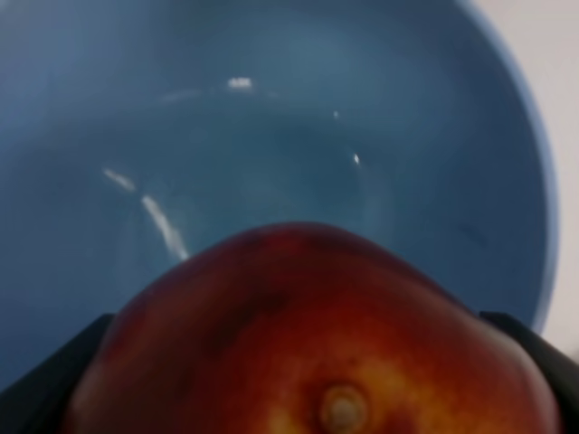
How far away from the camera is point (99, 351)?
98mm

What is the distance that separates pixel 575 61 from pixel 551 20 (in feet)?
0.07

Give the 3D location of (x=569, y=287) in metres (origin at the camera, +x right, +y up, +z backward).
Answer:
(0.115, -0.027, -0.224)

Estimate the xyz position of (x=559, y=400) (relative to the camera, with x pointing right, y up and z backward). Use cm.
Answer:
(4.4, -2.9, -8.9)

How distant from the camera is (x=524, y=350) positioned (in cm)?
10.0

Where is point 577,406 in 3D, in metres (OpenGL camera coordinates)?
(0.045, -0.029, -0.085)

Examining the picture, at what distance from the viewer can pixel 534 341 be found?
0.10m

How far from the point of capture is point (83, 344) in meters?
0.10

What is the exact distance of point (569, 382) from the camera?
0.291 ft

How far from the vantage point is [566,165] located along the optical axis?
0.23 meters

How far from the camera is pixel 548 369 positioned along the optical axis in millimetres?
93

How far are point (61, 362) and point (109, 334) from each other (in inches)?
0.41

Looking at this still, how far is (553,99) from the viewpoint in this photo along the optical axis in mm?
239

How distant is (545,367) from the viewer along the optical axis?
3.70 inches
